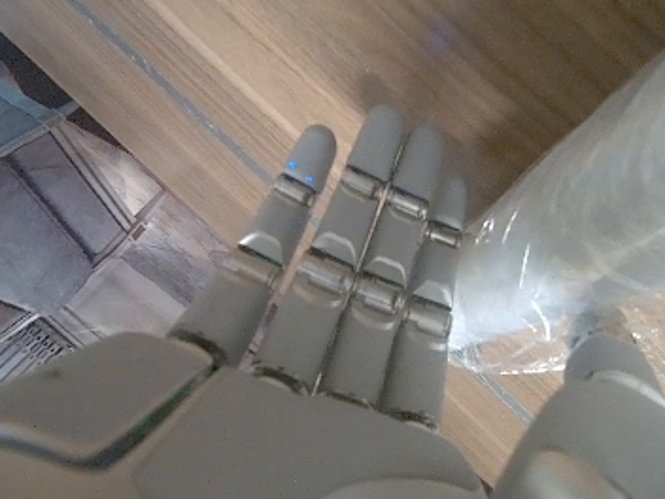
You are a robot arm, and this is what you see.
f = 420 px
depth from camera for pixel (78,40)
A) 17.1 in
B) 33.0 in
A) 17.1 in
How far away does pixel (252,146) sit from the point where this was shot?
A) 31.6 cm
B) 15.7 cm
A) 31.6 cm
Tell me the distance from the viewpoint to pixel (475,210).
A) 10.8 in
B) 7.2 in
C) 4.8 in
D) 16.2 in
B) 7.2 in
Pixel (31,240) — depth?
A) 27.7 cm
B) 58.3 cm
B) 58.3 cm
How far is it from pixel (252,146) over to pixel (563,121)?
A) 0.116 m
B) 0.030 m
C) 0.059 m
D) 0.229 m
D) 0.229 m
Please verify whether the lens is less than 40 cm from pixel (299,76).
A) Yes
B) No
A) Yes
